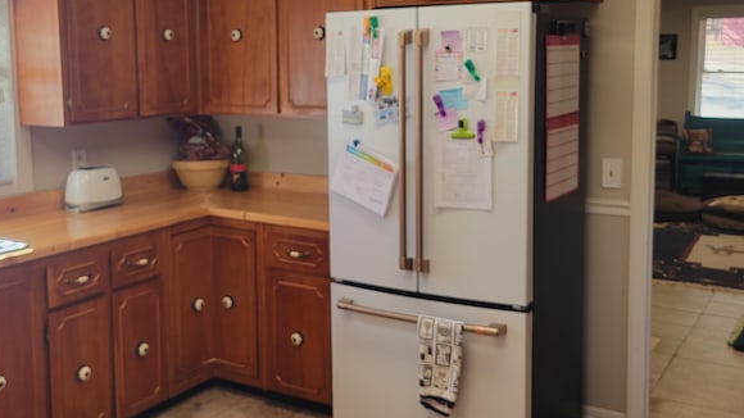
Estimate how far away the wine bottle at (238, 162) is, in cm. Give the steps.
Edges: (236, 126), (239, 191)
Actual size ≈ 34.1 cm
Size in the image = √((239 - 236)² + (191 - 126)²) = 65 px
Focal length ≈ 810 px
Distance = focal length · actual size / size in the image = 810 · 34.1 / 65 = 424.9 cm
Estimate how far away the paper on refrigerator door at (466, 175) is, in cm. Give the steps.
Edges: (463, 139), (463, 210)
Actual size ≈ 25.0 cm
Size in the image = 210 - 139 = 71 px
Distance = focal length · actual size / size in the image = 810 · 25.0 / 71 = 285.2 cm
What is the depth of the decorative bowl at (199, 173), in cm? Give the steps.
Edges: (172, 168), (228, 167)
Actual size ≈ 28.9 cm
Size in the image = √((228 - 172)² + (168 - 167)²) = 56 px
Distance = focal length · actual size / size in the image = 810 · 28.9 / 56 = 418.0 cm
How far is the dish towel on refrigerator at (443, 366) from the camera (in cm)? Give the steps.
Edges: (440, 317), (440, 415)
Actual size ≈ 35.1 cm
Size in the image = 415 - 317 = 98 px
Distance = focal length · actual size / size in the image = 810 · 35.1 / 98 = 290.1 cm
